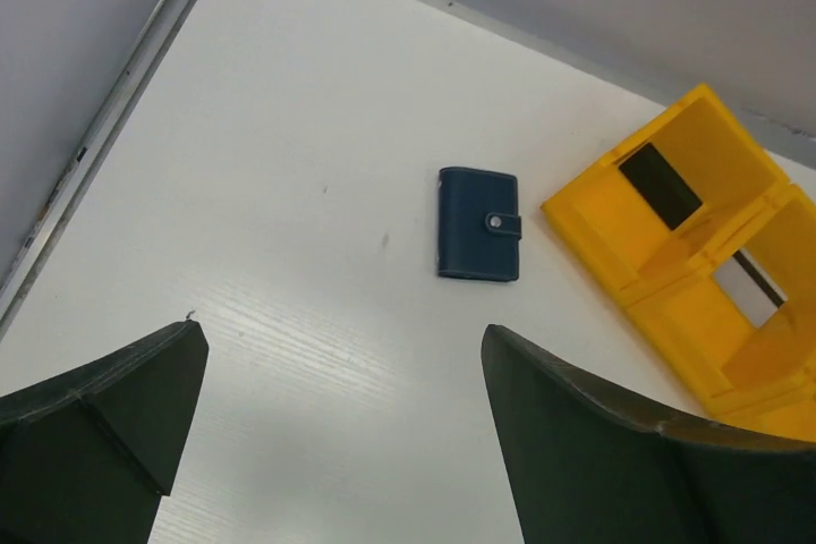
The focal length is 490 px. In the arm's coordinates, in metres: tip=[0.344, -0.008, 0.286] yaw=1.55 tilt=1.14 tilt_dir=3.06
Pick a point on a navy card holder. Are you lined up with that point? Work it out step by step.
Navy card holder: at (478, 220)
Going straight down, the gripper lands at: (316, 375)
Error right in the image ≈ 0.145 m
Error up in the image ≈ 0.140 m
Image right, in the arm's axes = (cos(yaw), sin(yaw)) = (cos(1.55), sin(1.55)) = (0.021, 1.000)
Image up, in the arm's axes = (-sin(yaw), cos(yaw)) = (-1.000, 0.021)
Move = error right × image right + error up × image up = 0.145 × (0.021, 1.000) + 0.140 × (-1.000, 0.021) = (-0.137, 0.148) m
New position = tip + move = (0.344, -0.008) + (-0.137, 0.148) = (0.207, 0.140) m
Distance to move = √((-0.137)² + 0.148²) = 0.202 m
Lined up (within 0.02 m)? 0.202 ≥ 0.02, so no
